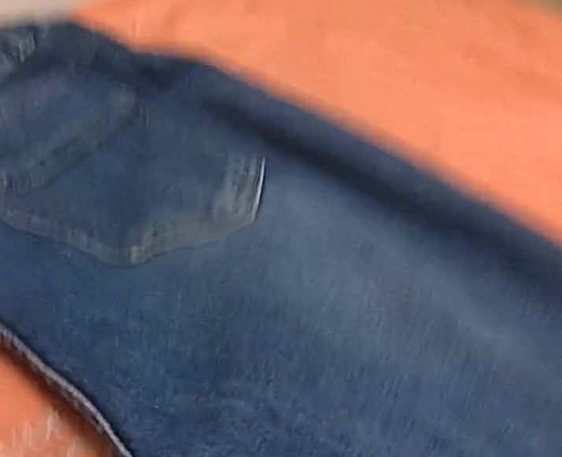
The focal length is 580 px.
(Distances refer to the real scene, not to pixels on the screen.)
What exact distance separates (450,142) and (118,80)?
223mm

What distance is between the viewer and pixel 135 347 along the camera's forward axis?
20.7 centimetres

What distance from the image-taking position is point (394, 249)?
273 mm

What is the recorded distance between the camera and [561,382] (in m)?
0.22

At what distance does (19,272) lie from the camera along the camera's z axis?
23.4 cm

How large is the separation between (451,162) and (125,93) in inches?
8.28

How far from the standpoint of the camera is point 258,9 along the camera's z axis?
0.53m

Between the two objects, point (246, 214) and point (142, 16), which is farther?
point (142, 16)

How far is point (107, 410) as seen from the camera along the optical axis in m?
0.18

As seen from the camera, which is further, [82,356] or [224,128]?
[224,128]

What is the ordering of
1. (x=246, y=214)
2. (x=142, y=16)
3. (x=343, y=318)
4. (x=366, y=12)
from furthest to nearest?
(x=366, y=12) > (x=142, y=16) > (x=246, y=214) > (x=343, y=318)

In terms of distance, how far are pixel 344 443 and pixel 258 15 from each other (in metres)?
0.42

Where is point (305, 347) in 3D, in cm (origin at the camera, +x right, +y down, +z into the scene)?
(1.0, 4.5, 21.9)

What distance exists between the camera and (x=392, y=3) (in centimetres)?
64.3

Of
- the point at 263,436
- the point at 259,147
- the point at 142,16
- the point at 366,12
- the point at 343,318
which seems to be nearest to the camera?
the point at 263,436

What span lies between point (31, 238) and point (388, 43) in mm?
381

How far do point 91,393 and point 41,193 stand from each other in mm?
137

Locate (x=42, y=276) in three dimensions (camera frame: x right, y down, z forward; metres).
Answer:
(-0.101, 0.019, 0.233)

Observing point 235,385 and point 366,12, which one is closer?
point 235,385

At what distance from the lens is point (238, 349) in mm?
215

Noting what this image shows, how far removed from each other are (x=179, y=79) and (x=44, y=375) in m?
0.23

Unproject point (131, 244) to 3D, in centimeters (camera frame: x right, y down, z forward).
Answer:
(-6.7, 0.7, 25.6)

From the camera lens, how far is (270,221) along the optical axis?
27.7 centimetres
